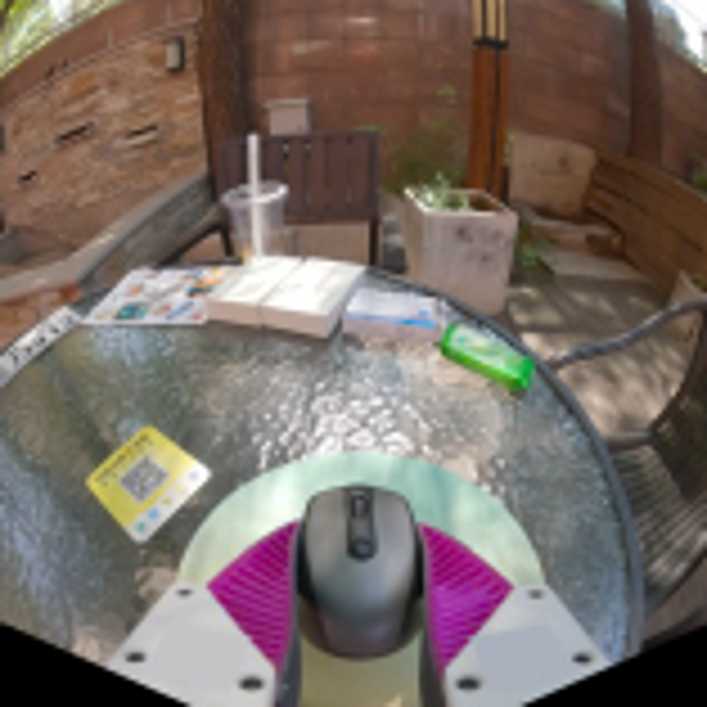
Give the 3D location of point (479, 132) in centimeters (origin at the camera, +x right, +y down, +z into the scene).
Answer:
(66.9, -120.2, 180.4)

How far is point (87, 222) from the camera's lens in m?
2.970

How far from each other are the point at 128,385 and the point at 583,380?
1.608m

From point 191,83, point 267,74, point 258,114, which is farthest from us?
point 258,114

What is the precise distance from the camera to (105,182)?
2770 millimetres

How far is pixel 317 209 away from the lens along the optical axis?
1.153 meters

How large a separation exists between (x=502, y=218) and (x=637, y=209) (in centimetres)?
177.8

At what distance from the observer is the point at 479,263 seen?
66.19 inches

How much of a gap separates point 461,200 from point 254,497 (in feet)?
5.464

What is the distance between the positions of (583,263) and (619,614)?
2796 mm

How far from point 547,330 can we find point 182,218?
7.607 feet

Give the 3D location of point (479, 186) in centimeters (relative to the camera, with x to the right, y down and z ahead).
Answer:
(69.9, -94.4, 199.3)

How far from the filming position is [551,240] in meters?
2.639

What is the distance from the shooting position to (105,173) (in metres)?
2.716

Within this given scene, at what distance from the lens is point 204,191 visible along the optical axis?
107.52 inches

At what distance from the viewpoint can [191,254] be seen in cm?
214.0

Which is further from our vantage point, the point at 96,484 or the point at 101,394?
the point at 101,394

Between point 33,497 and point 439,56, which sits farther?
point 439,56

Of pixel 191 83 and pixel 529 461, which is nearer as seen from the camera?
pixel 529 461

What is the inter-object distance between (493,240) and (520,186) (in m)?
1.845

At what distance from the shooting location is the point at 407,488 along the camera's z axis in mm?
266

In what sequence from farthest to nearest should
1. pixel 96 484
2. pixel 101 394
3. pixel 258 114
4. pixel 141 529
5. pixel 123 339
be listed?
pixel 258 114 → pixel 123 339 → pixel 101 394 → pixel 96 484 → pixel 141 529

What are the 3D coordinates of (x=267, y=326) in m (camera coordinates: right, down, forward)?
(-0.093, -0.030, 0.425)
